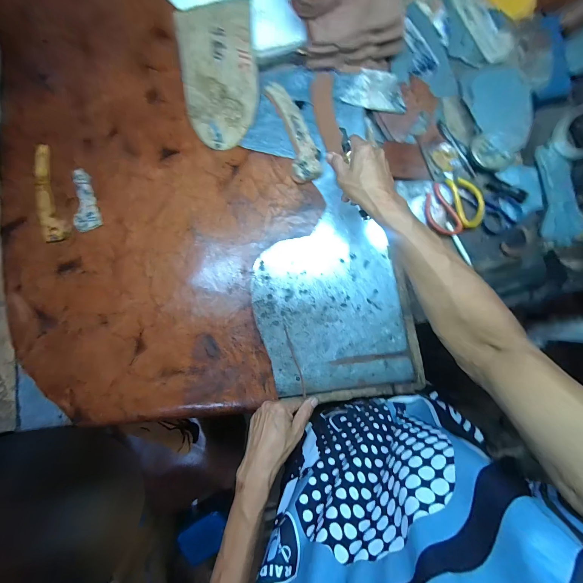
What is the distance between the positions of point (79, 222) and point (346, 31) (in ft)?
2.010

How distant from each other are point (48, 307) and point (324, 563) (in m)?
0.633

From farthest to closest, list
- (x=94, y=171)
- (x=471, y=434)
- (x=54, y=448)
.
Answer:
(x=54, y=448)
(x=94, y=171)
(x=471, y=434)

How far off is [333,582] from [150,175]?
2.092 feet

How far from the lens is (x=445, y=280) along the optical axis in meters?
0.326

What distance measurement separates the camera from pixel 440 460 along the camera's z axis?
0.233 m

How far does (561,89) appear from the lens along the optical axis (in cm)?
50.1

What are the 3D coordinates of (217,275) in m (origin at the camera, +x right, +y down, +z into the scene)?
(-0.142, -0.030, 0.522)

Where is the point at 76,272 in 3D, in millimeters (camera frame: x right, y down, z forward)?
(-435, -38, 548)

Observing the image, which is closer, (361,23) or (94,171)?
(361,23)

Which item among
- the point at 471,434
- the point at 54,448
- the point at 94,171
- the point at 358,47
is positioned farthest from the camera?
the point at 54,448

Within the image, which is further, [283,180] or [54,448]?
[54,448]

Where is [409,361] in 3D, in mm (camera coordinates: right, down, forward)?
(207, 123, 477)

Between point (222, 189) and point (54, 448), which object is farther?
point (54, 448)

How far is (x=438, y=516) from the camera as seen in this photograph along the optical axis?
0.638 feet

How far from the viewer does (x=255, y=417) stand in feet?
1.387

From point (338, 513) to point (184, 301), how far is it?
1.376 ft

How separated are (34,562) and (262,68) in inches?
81.09

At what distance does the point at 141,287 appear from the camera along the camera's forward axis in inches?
21.18

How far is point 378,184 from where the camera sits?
368 millimetres

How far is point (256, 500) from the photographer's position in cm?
34.9

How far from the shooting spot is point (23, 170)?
0.557 meters

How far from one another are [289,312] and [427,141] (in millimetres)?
425
